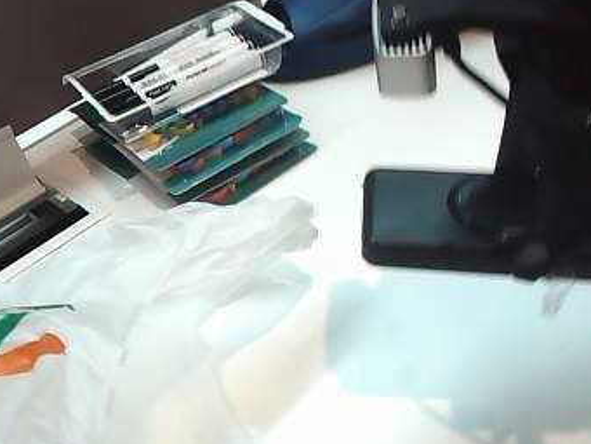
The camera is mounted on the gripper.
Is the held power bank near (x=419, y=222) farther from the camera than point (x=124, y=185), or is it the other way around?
point (x=124, y=185)
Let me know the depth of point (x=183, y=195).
621 mm or so.
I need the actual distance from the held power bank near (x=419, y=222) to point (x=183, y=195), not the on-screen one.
~275 mm
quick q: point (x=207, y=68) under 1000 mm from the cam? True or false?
True
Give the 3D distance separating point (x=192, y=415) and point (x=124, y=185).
I get 269 mm.
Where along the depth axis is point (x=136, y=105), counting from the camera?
Roughly 630 mm.
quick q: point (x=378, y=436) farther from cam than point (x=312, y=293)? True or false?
False
